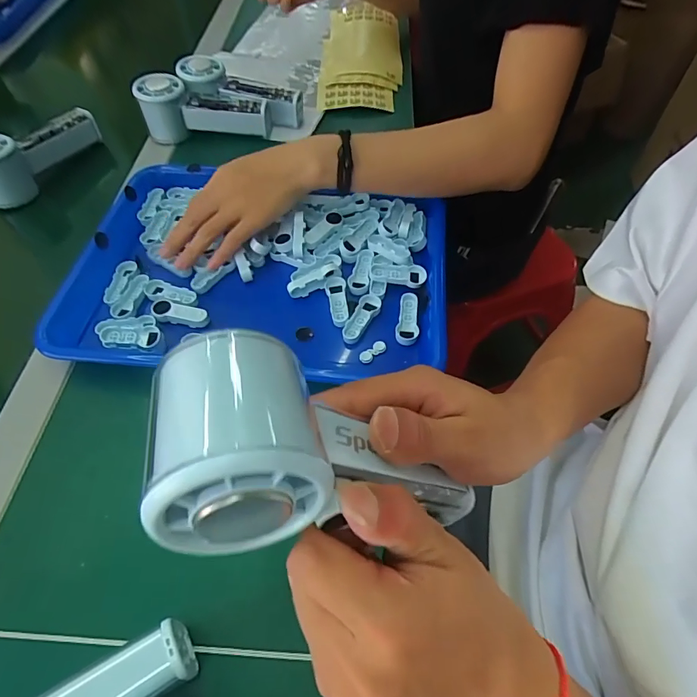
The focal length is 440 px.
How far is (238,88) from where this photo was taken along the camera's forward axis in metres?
0.516

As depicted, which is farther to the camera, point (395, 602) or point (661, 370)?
point (661, 370)

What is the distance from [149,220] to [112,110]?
902mm

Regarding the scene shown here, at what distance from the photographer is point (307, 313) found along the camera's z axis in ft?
1.280

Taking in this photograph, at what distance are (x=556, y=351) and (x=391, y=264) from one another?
0.166 metres

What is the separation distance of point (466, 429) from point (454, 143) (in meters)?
0.299

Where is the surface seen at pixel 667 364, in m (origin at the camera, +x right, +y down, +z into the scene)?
(0.164, 0.008, 0.224)

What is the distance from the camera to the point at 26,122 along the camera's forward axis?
675 mm

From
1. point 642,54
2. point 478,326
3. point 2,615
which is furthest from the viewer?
point 642,54

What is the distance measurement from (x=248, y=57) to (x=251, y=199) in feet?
1.196

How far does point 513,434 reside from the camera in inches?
8.00

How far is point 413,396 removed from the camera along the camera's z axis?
0.660 ft

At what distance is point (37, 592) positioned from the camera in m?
0.275

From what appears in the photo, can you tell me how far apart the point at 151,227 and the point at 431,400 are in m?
0.361

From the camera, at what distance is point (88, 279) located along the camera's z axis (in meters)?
0.385

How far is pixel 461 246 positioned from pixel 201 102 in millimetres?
408

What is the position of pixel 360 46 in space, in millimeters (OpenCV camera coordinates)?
(18, -454, 655)

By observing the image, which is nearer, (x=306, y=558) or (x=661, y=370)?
(x=306, y=558)

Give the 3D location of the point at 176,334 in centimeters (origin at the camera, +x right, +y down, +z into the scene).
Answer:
(-15.0, -1.2, 38.0)

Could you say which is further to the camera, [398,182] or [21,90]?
[21,90]

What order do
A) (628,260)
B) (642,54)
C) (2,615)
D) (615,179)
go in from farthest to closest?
(615,179), (642,54), (628,260), (2,615)

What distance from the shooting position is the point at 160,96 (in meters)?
0.482

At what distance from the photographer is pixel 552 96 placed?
1.231 feet
